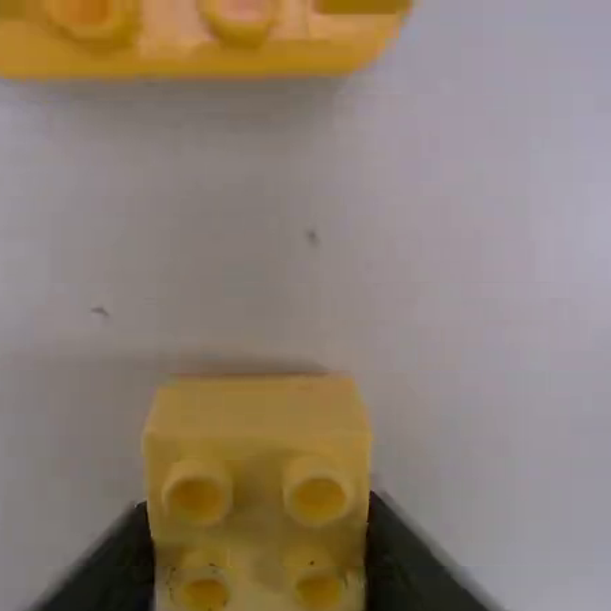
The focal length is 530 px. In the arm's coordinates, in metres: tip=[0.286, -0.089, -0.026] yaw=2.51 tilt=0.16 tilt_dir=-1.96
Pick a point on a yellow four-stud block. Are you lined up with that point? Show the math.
Yellow four-stud block: pixel (257, 464)
Where the gripper would land: (258, 524)
Offset right in the picture ≈ 0.000 m
Offset up in the picture ≈ 0.021 m
Picture right, in the arm's axes = (cos(yaw), sin(yaw)) = (cos(2.51), sin(2.51)) = (-0.807, 0.590)
Picture up, in the arm's axes = (-sin(yaw), cos(yaw)) = (-0.590, -0.807)
Move = offset right · picture right + offset up · picture up = 0.000 · (-0.807, 0.590) + 0.021 · (-0.590, -0.807) = (-0.012, -0.017) m
Target = tip + move = (0.286, -0.089) + (-0.012, -0.017) = (0.274, -0.106) m
Distance to move = √((-0.012)² + (-0.017)²) = 0.021 m
Lined up (within 0.02 m)? 0.021 ≥ 0.02, so no
